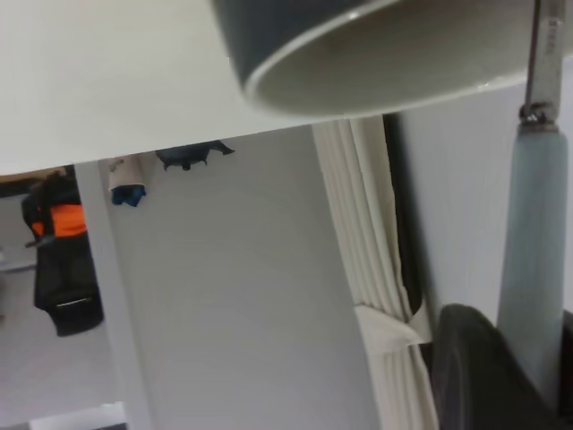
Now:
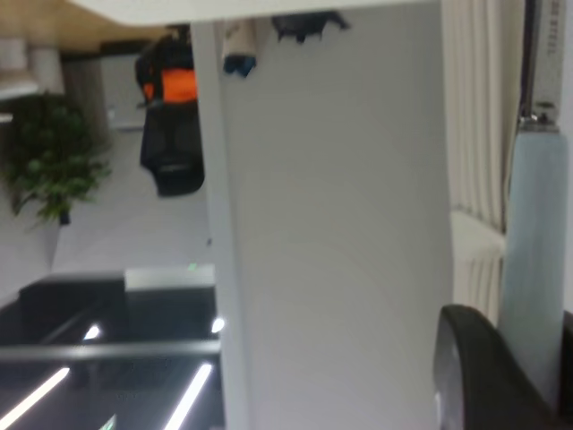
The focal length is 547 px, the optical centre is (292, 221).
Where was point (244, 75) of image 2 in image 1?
[134, 204]
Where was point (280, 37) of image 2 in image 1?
[166, 166]
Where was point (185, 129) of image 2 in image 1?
[81, 262]
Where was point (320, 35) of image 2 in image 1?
[204, 162]
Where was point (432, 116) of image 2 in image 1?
[322, 220]
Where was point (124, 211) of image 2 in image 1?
[20, 359]
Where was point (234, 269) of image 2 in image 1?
[145, 406]
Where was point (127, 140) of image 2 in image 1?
[19, 281]
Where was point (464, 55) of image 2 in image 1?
[338, 164]
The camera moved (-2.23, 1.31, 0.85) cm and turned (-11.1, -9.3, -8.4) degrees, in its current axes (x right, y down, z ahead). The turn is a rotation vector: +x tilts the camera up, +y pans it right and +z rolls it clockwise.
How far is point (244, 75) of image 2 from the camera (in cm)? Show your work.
In image 1: (134, 204)
Lens distortion: small
Corrected for the turn = (134, 204) rotated by (11.1, 9.3, 8.4) degrees = (235, 82)
Parallax in x = 235 - 244 = -9 px, too small to triangulate
Depth by eye ~ 141.2 cm
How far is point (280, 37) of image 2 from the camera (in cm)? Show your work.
In image 1: (166, 166)
Lens distortion: small
Corrected for the turn = (166, 166) rotated by (11.1, 9.3, 8.4) degrees = (271, 46)
Parallax in x = 271 - 280 = -9 px, too small to triangulate
Depth by eye ~ 134.8 cm
